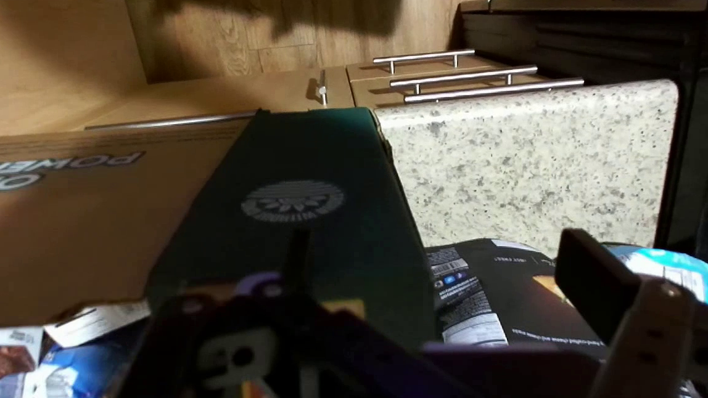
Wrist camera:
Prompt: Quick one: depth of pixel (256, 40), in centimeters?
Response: ~124 cm.

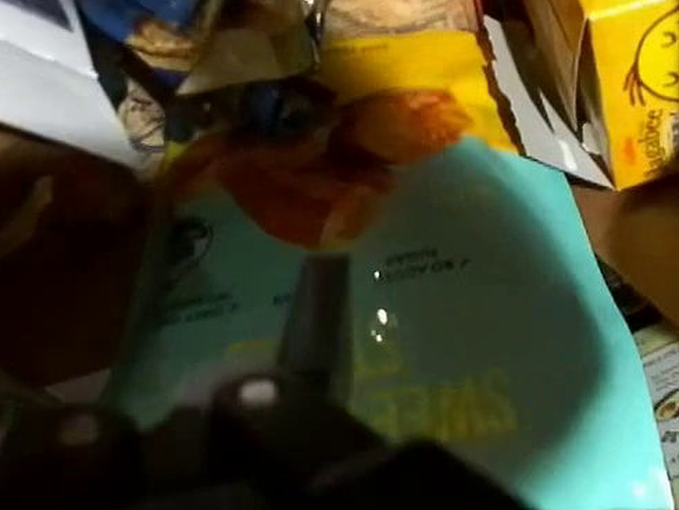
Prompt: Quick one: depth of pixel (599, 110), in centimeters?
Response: ~40 cm.

